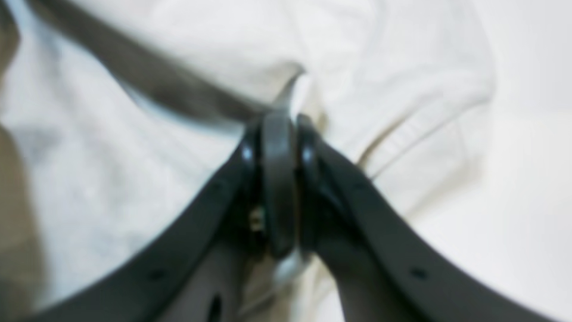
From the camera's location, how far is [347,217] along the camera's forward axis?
0.075 m

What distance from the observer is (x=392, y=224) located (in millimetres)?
70

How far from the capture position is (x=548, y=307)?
0.124 m

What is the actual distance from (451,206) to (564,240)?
0.159 feet

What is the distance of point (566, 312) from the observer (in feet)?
0.406

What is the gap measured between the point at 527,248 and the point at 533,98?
6.0 cm

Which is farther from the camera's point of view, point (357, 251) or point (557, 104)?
point (557, 104)

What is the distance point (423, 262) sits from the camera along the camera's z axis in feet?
0.197

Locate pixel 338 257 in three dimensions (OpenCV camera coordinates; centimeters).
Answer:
(1.3, 2.5, 8.3)

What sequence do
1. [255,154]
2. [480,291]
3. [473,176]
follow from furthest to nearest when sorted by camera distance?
[473,176] → [255,154] → [480,291]

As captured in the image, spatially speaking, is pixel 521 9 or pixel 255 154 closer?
pixel 255 154

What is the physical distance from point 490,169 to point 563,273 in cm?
5.0

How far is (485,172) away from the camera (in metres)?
0.126

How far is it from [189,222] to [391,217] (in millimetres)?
44

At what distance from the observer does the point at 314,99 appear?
0.385 feet

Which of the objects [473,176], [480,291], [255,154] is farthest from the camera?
[473,176]

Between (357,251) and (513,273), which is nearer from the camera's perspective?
(357,251)

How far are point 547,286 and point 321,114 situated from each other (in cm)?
11.1

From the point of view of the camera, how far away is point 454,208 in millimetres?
125

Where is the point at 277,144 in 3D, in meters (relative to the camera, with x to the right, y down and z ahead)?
(-0.002, -0.005, 0.091)

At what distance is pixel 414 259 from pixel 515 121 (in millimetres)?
102

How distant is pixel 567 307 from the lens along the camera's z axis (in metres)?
0.124

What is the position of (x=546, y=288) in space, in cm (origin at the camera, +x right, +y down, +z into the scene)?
(10.1, 5.0, 12.4)
